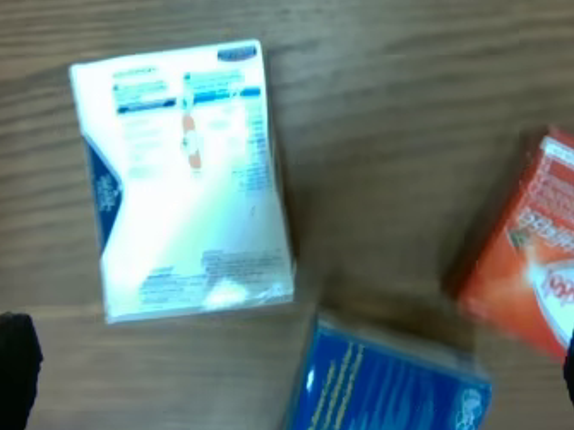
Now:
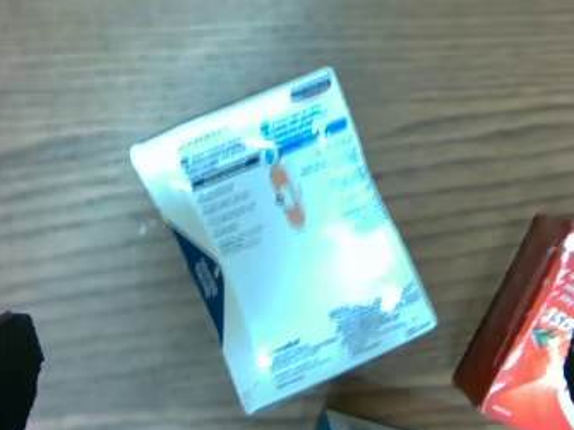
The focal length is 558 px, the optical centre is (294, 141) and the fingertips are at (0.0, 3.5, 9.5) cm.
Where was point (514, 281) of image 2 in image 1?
[499, 190]
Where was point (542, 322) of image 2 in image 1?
[516, 221]
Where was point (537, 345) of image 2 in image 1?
[512, 245]
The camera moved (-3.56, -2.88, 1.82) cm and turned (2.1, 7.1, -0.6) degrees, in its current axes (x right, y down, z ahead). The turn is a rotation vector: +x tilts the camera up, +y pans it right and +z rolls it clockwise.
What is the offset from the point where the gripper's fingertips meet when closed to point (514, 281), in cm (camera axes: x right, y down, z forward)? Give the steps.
In image 1: (499, 190)
Lens distortion: small
Without the rotation = (499, 190) rotated by (-2.1, -7.1, 0.6) degrees = (424, 210)
Disparity in x = 424 - 514 = -90 px
Pixels from centre = 424 - 294 = 130 px
Depth = (focal length · move right - pixels from centre · move ahead) / disparity = (558 · (-3.56) - 130 · 1.82) / (-90) = (-1986.48 - 236.6) / (-90) = -2223.08 / (-90) = 24.7 cm
Right of the camera = (x - centre x) · depth / focal length = (514 - 294) · 24.7 / 558 = 9.7 cm
Down from the camera = (y - centre y) · depth / focal length = (281 - 141) · 24.7 / 558 = 6.2 cm
From the fingertips = (right, down, depth) - fingertips = (9.7, 6.2, 24.7) - (0.0, 3.5, 9.5) = (9.7, 2.7, 15.2) cm
If I closed now, would that point be between the fingertips? no
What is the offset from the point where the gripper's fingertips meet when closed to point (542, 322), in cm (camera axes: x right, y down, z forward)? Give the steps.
In image 1: (516, 221)
Lens distortion: small
Without the rotation = (516, 221) rotated by (-2.1, -7.1, 0.6) degrees = (439, 240)
Disparity in x = 439 - 542 = -103 px
Pixels from centre = 439 - 294 = 145 px
Depth = (focal length · move right - pixels from centre · move ahead) / disparity = (558 · (-3.56) - 145 · 1.82) / (-103) = (-1986.48 - 263.9) / (-103) = -2250.38 / (-103) = 21.8 cm
Right of the camera = (x - centre x) · depth / focal length = (542 - 294) · 21.8 / 558 = 9.7 cm
Down from the camera = (y - centre y) · depth / focal length = (322 - 141) · 21.8 / 558 = 7.1 cm
From the fingertips = (right, down, depth) - fingertips = (9.7, 7.1, 21.8) - (0.0, 3.5, 9.5) = (9.7, 3.6, 12.3) cm
If I closed now, would that point be between the fingertips? no
